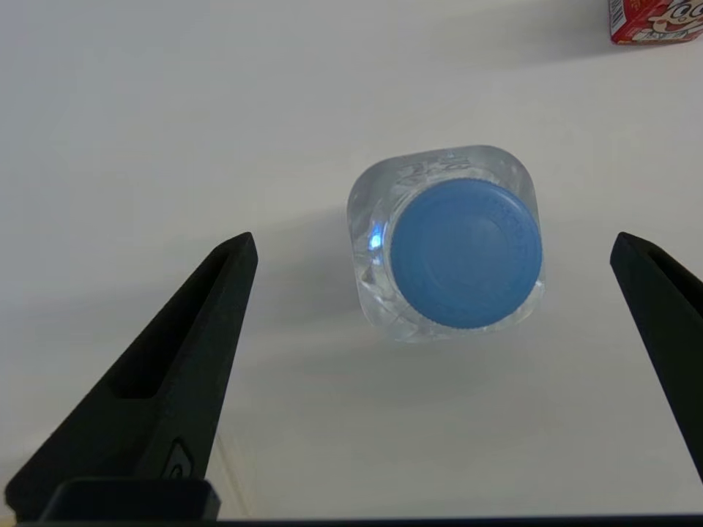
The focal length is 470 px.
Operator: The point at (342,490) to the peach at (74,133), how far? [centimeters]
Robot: There isn't a peach in this view.
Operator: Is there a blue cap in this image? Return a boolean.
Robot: True
